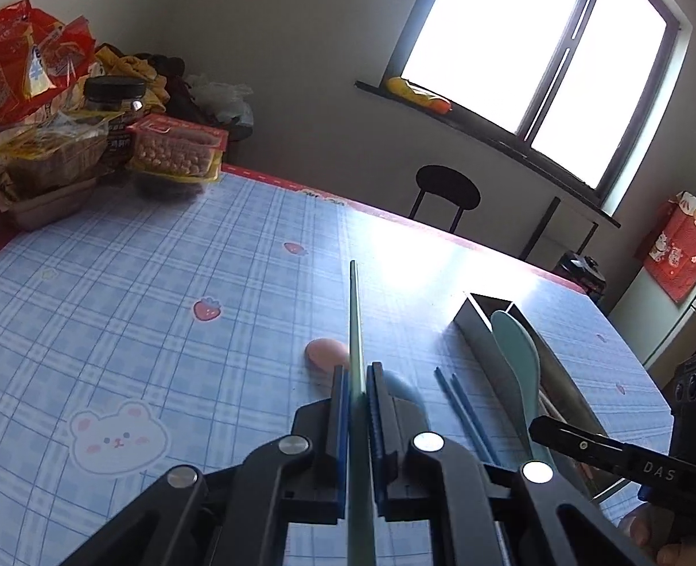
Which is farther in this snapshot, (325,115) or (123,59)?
(325,115)

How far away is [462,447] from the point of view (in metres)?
0.075

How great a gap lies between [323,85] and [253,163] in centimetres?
38.8

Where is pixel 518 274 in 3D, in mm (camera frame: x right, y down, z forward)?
(345, -19, 660)

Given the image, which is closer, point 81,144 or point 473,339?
point 81,144

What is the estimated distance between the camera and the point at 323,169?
1283 mm

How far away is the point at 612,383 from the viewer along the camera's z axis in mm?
445

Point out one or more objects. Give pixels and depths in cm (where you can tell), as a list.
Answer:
- black stool [447,192]: 120.0 cm
- pink spoon [326,353]: 28.9 cm
- pale green chopstick [355,324]

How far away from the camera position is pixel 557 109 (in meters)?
1.320

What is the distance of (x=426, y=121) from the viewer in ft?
3.996

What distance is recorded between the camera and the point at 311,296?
1.176ft

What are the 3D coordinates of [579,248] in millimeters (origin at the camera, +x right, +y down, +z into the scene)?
(1236, -193, 1601)

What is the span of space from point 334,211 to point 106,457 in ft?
1.569

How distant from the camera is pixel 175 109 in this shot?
810 mm

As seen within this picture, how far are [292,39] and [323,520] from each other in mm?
1315

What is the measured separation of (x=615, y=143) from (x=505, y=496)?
2138mm

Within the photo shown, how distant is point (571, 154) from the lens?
4.810 ft

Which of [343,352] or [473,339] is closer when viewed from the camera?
[343,352]
